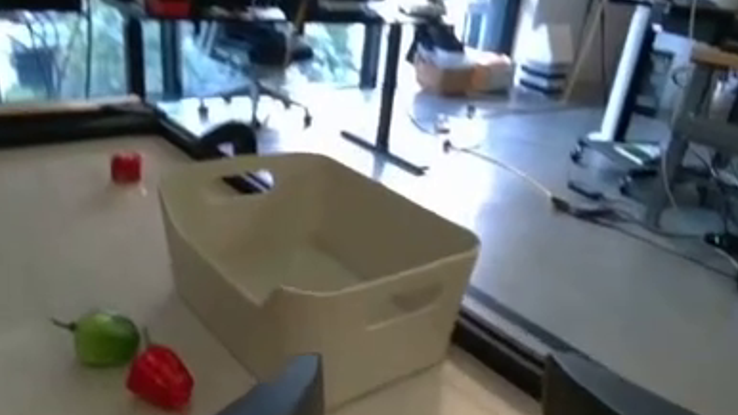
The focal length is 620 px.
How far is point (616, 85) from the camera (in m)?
3.808
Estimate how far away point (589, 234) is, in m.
2.858
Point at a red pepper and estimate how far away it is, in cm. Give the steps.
Location: (159, 379)
Edge pixels: (133, 361), (190, 392)
Apparent size = √((190 - 133)² + (392 - 361)²) = 65 px
Real size ≈ 3.5 cm
Distance = focal length · real size / apparent size = 620 · 3.5 / 65 = 33.4 cm
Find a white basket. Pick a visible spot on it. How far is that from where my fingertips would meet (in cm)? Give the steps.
Where the fingertips would meet: at (447, 378), depth ≈ 10.9 cm
White basket: at (322, 268), depth ≈ 48.2 cm
Forward = object depth - fingertip depth = 48.2 - 10.9 = 37.3 cm
Right of the fingertips ≈ -6.1 cm
Down from the fingertips ≈ -2.2 cm
Distance = √(forward² + right² + down²) = √(37.3² + (-6.1)² + (-2.2)²) = 37.9 cm
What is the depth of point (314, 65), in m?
4.272
